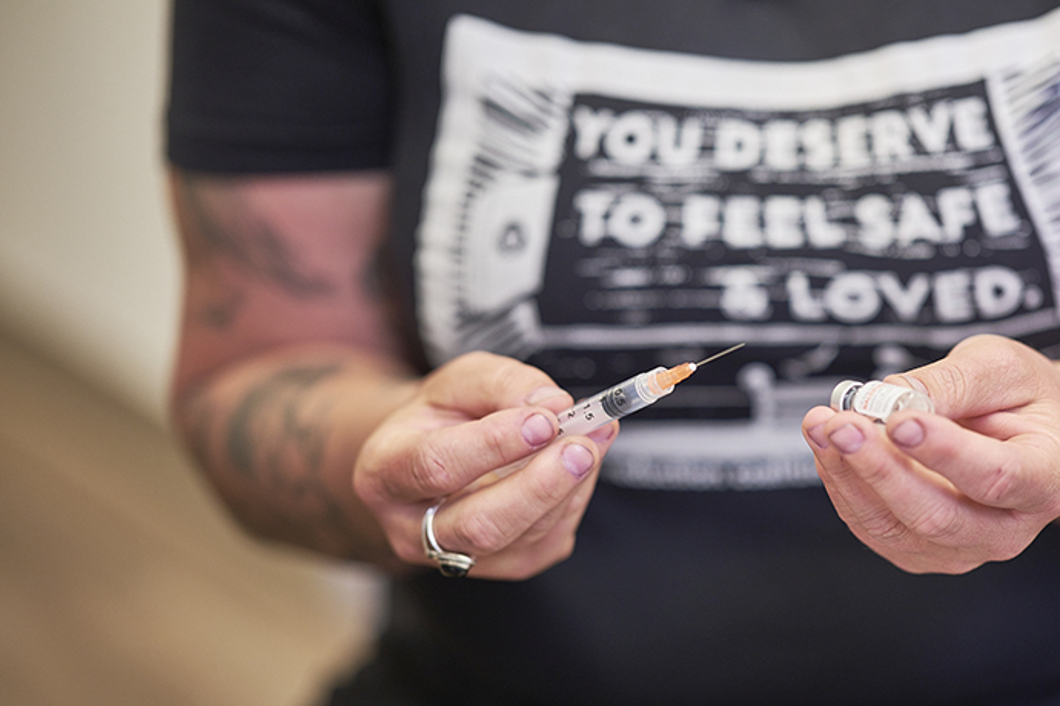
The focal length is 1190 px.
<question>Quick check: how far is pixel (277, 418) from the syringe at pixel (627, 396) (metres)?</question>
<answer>0.263 m</answer>
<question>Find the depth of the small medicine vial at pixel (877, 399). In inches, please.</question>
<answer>16.7 in</answer>
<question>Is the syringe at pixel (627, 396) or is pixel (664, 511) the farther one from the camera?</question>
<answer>Pixel (664, 511)</answer>
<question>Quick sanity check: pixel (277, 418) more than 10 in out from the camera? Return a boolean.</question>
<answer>True</answer>
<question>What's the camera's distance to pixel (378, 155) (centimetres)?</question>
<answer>67.6 cm</answer>
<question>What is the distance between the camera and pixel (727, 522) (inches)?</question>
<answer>24.1 in</answer>
